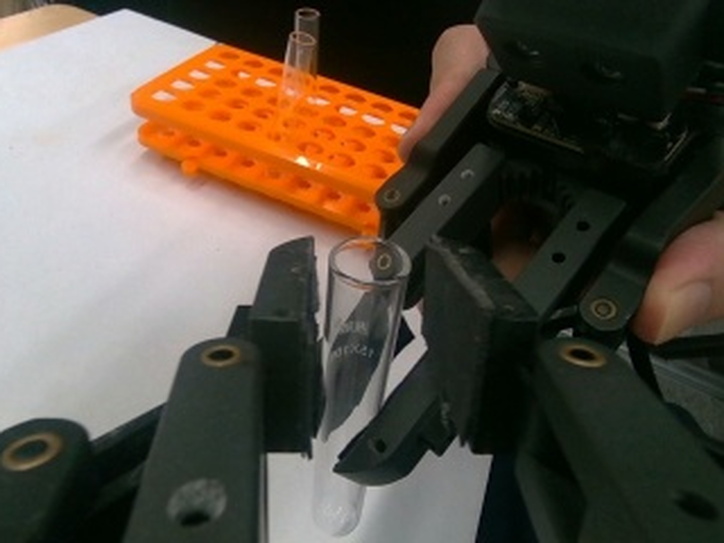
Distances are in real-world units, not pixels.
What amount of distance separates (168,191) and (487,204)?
9.96 inches

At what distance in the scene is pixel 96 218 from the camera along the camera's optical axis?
0.974 ft

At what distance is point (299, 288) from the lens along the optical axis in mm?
84

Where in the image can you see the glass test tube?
(356, 374)

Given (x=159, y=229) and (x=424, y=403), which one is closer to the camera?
(x=424, y=403)

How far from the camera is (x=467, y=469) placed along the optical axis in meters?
0.236

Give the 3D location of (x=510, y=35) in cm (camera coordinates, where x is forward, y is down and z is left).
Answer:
(11.1, -5.2, -3.3)

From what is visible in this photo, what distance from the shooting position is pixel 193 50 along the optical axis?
0.491m

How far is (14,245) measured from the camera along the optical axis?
0.877 feet

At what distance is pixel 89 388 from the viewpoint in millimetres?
220

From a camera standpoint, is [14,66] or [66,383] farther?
[14,66]

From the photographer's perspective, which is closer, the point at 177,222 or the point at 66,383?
the point at 66,383

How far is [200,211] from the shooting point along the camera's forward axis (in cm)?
32.2

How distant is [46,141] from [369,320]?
14.03 inches

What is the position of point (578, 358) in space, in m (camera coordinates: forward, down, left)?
(0.074, 0.013, -0.031)

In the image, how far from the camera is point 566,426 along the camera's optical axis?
0.201ft

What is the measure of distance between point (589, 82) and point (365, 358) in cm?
8.1

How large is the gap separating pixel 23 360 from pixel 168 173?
0.169m
